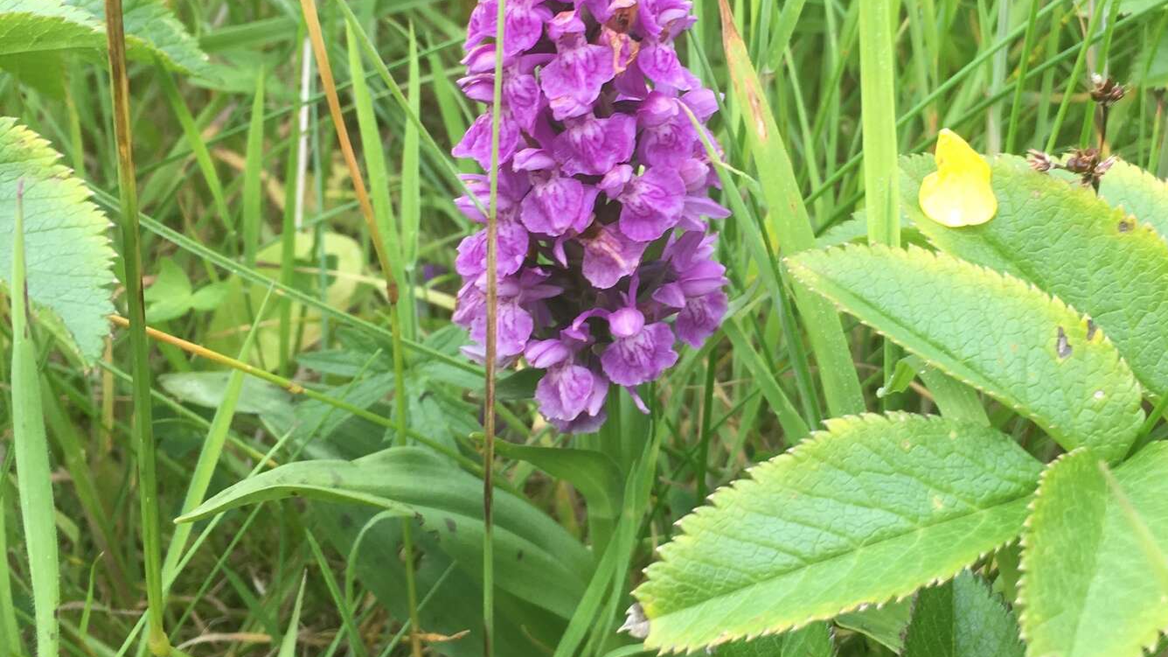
At what distance from the camera does the serrated green leaf at (838,527) appear in cm?
Depth: 24.9 cm.
At what distance from the camera does pixel (553,133) appear in cm?
Depth: 32.1 cm.
At what distance from the camera does pixel (524,139) appear in cm?
Depth: 32.0 cm.
At what distance from the camera does pixel (543,576) appear in cm?
Depth: 33.5 cm.
At what distance from the camera does pixel (534,277) appear in cm?
Depth: 32.7 cm.
What is the distance between pixel (524,139) and the serrated green leaf at (838,527), measured point to point in cm?
My estimate is 10.2 cm.
how far is it pixel (543,576) to pixel (553,133)
Answer in cm.
Roughly 7.9 cm.
